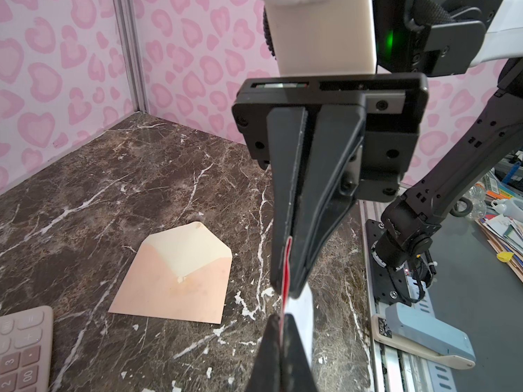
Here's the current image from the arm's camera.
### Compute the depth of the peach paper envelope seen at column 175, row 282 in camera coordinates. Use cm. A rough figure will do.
39 cm.

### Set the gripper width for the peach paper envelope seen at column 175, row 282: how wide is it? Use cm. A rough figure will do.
16 cm.

